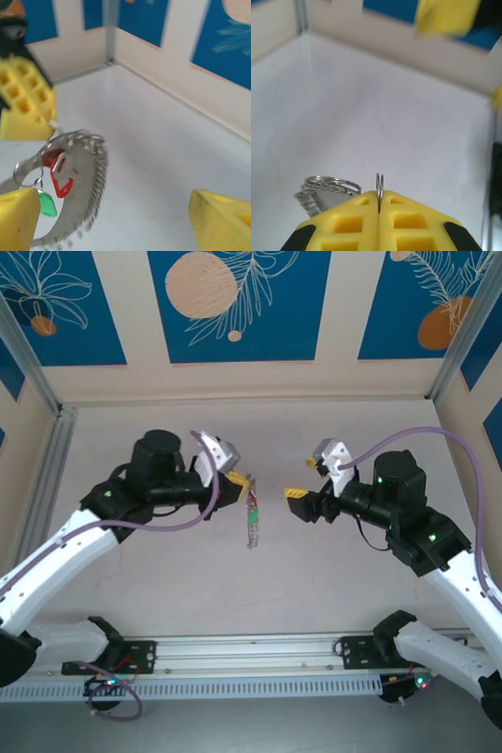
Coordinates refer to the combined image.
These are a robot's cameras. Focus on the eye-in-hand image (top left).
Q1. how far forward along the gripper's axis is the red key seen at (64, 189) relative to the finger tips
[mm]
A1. 74 millimetres

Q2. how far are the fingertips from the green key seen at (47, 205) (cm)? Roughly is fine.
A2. 12 centimetres

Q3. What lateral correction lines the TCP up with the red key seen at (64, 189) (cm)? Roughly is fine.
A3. 5 centimetres left

